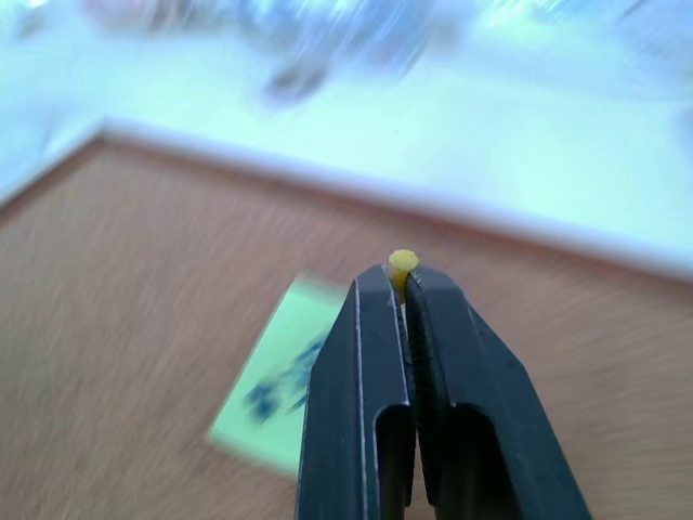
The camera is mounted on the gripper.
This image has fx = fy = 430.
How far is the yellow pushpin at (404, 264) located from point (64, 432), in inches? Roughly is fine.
6 in.
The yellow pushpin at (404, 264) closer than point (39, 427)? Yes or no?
Yes.
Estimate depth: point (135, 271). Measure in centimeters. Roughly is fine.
22 cm.
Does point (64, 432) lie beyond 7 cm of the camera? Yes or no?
Yes.
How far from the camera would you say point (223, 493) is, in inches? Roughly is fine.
6 in.
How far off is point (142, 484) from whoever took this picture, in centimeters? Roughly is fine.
15 cm.
